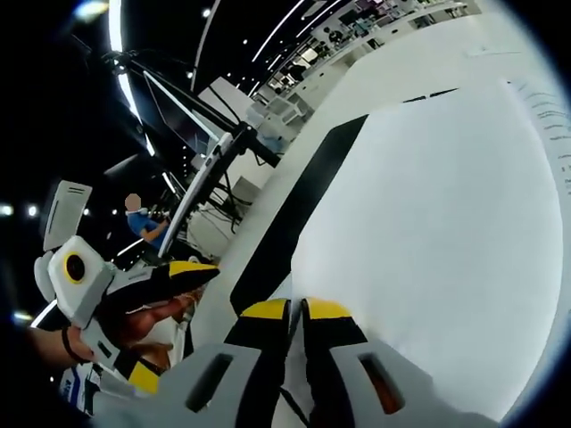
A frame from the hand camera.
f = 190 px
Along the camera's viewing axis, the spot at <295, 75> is 3541 mm out.
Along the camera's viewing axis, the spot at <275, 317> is 85 mm out.
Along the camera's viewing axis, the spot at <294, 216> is 223 mm out.
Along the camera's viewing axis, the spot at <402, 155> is 134 mm out.
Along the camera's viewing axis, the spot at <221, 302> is 248 mm out.
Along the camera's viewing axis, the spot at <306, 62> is 3937 mm out.
